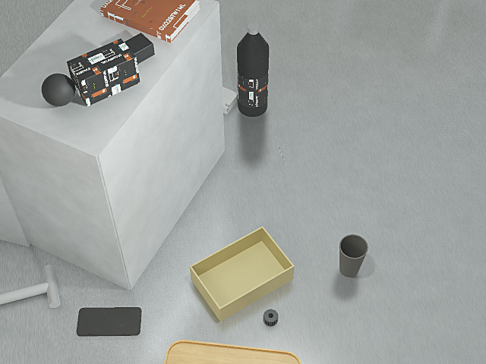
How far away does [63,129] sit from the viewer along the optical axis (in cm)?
156.5

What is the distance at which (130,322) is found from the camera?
188.9cm

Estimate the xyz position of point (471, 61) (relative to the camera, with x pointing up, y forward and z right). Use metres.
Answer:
(0.371, 2.421, 0.704)

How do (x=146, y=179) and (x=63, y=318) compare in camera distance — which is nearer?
(x=146, y=179)

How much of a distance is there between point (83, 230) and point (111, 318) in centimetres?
24.1

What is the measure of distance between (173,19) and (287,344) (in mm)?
800

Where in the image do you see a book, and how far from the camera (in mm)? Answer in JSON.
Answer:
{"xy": [153, 15], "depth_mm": 1735}

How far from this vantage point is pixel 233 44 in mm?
2472

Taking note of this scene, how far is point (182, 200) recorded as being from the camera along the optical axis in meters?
2.05

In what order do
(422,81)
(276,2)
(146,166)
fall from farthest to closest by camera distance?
(276,2), (422,81), (146,166)

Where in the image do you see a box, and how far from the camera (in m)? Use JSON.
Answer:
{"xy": [104, 72], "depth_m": 1.559}

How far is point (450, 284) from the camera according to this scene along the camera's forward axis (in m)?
1.96

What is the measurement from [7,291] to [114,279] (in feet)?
0.88

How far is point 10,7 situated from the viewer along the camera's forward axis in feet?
8.46

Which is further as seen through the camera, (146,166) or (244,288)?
(244,288)

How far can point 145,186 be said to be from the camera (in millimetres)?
1790

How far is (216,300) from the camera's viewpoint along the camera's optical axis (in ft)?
6.33

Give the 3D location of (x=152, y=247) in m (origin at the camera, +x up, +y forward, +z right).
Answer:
(-0.165, 1.977, -0.229)

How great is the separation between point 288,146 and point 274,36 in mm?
455
